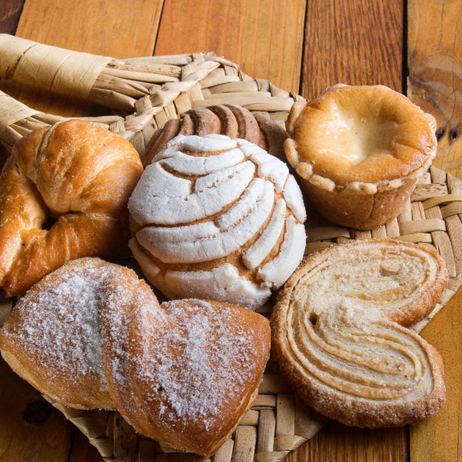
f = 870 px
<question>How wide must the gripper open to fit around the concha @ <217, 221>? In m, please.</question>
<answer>0.091 m</answer>
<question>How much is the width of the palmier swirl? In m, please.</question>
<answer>0.092 m</answer>
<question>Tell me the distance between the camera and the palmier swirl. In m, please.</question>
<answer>0.427 m</answer>
